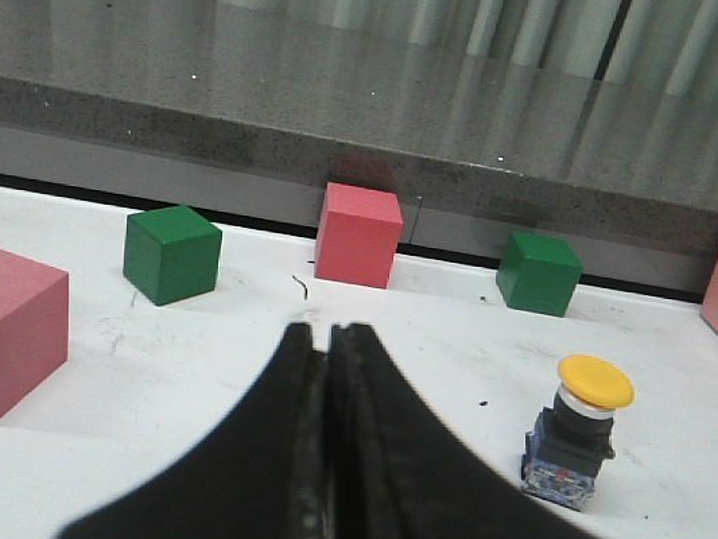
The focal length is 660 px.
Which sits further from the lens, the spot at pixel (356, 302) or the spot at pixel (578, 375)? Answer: the spot at pixel (356, 302)
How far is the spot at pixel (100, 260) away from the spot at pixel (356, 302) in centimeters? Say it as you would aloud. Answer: nineteen centimetres
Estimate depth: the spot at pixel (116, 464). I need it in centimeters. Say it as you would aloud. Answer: thirty-three centimetres
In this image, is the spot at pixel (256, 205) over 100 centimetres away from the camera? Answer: no
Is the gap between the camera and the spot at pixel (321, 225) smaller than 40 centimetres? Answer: no
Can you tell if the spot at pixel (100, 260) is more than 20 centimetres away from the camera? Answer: yes
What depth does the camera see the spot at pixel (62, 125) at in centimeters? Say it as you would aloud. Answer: fifty-three centimetres
